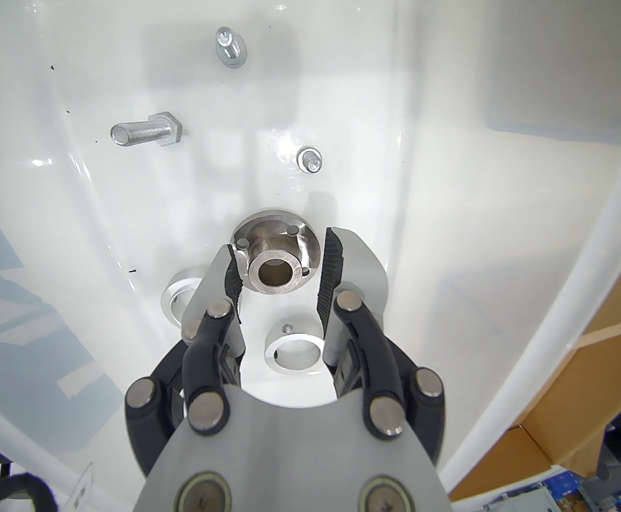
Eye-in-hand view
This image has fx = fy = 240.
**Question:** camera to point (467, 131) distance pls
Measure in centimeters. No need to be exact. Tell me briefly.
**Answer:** About 13 cm from the camera.

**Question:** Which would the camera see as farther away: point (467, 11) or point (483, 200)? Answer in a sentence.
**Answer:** Point (483, 200) is farther.

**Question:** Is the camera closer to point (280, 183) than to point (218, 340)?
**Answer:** no

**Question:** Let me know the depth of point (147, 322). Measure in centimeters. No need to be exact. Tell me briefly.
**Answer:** 17 cm from the camera.

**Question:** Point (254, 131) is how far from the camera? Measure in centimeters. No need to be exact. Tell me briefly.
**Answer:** Looks like 12 cm.

